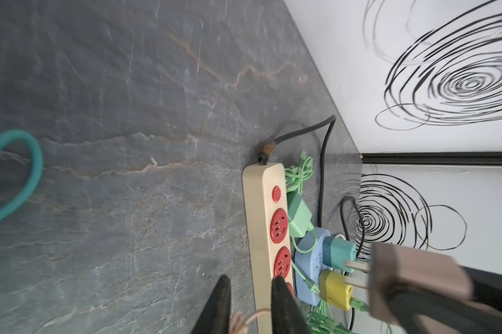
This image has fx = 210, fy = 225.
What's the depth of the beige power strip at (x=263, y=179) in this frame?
22.1 cm
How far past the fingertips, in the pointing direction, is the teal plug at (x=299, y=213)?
16.2 cm
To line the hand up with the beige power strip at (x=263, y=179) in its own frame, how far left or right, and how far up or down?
right: 1.2 cm, down: 2.6 cm
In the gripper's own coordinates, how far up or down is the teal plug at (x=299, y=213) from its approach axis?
down: 9.7 cm
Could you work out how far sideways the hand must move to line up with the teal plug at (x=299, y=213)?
right: 6.4 cm
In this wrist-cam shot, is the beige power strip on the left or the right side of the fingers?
right
